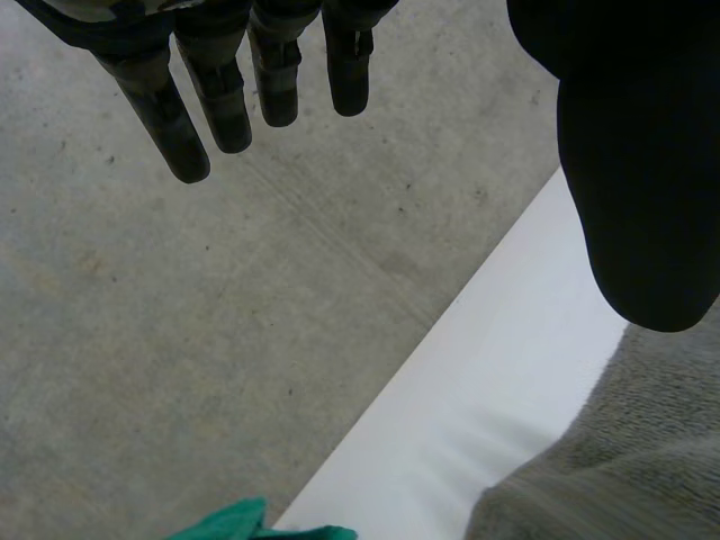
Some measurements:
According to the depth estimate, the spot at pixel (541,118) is 747 millimetres from the camera.
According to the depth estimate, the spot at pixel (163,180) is 598 millimetres from the camera.
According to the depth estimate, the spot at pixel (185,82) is 614 millimetres from the camera.
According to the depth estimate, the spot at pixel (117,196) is 583 millimetres from the camera.
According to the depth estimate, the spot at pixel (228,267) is 608 millimetres from the camera.
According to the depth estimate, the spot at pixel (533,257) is 539 millimetres from the camera.
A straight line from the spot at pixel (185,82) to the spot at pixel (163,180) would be 143 millimetres long.
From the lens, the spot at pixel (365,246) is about 655 millimetres away.
